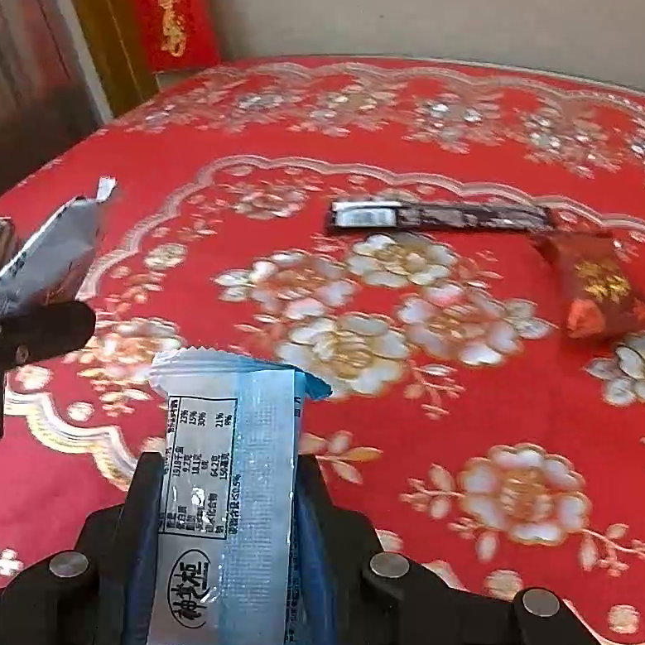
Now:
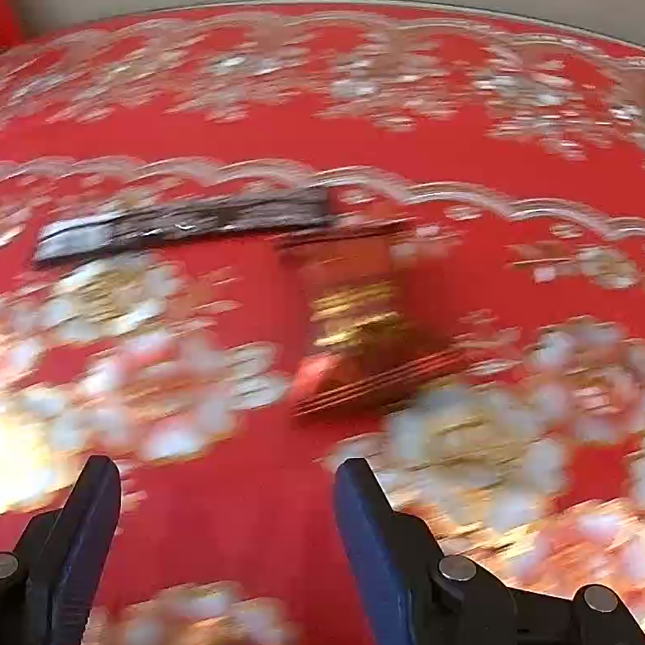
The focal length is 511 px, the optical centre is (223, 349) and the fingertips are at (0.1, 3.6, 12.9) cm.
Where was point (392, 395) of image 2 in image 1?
[618, 336]
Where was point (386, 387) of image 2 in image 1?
[616, 330]
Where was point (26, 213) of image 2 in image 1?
[302, 194]
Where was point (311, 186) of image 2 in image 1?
[536, 205]
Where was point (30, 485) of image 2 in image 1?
[370, 378]
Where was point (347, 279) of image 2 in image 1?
[589, 257]
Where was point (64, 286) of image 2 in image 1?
[362, 248]
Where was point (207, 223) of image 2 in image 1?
[471, 219]
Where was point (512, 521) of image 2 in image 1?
out of view
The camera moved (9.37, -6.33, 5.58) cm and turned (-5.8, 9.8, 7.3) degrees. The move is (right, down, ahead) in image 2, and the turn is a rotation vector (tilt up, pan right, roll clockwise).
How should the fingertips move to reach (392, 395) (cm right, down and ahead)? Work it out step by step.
Match in image 1: (618, 336)
Lens distortion: too large to triangulate
Depth ≈ 15.4 cm
Right of the camera ≈ 5.3 cm
Down from the camera ≈ 1.4 cm
Offset = (right, down, depth) - fingertips = (5.3, 1.4, 15.4) - (0.1, 3.6, 12.9) = (5.2, -2.2, 2.5) cm
Would the fingertips close on that exact spot? no
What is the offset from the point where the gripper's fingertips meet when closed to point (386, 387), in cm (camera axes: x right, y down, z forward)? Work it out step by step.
Match in image 1: (616, 330)
Lens distortion: too large to triangulate
Depth ≈ 15.3 cm
Right of the camera = (x - centre x) · depth / focal length = (386 - 223) · 15.3 / 511 = 4.9 cm
Down from the camera = (y - centre y) · depth / focal length = (387 - 349) · 15.3 / 511 = 1.1 cm
Offset = (right, down, depth) - fingertips = (4.9, 1.1, 15.3) - (0.1, 3.6, 12.9) = (4.8, -2.5, 2.4) cm
Would the fingertips close on that exact spot? no
